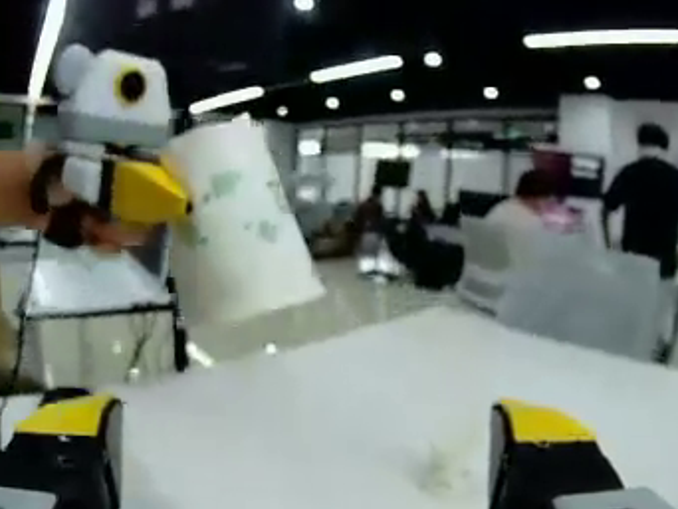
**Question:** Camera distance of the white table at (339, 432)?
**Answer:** Its depth is about 0.597 meters.

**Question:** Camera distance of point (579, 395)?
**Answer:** Its depth is about 0.720 meters.

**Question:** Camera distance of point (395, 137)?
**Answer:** Its depth is about 5.481 meters.

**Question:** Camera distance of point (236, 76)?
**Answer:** Its depth is about 0.590 meters.

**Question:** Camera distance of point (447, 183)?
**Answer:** Its depth is about 5.411 meters.

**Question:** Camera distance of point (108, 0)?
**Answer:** Its depth is about 0.640 meters.

